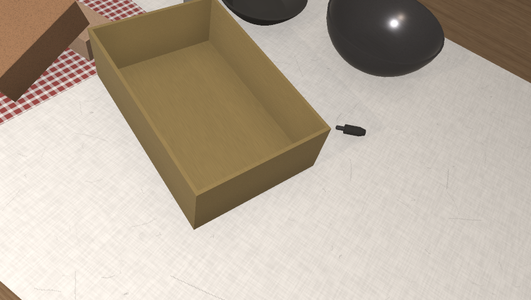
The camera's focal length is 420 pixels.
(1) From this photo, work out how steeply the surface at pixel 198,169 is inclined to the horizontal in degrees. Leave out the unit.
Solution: 0
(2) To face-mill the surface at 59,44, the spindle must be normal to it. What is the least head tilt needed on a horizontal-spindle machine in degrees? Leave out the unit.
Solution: 0
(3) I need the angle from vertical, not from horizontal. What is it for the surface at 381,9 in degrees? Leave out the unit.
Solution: 32
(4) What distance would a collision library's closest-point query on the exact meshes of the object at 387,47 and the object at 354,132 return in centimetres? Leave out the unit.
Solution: 8.0
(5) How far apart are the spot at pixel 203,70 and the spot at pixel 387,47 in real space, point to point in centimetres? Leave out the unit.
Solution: 28.0
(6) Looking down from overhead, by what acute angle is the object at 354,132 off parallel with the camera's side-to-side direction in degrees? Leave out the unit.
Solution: 6
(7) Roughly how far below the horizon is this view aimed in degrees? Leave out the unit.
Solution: 54
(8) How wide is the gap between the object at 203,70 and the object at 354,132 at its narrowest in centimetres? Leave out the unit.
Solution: 5.6
